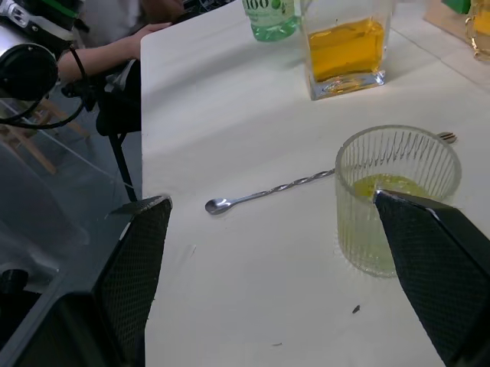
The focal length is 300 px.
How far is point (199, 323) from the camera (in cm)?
23.8
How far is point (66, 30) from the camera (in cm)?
33.6
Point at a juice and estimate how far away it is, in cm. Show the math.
Location: (347, 49)
Endpoints: (311, 56), (383, 43)
Size in the image = √((383 - 311)² + (56 - 43)²) = 73 px
Actual size ≈ 7.8 cm
Depth = focal length × actual size / size in the image = 300 × 7.8 / 73 = 32.1 cm
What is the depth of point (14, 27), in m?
0.304
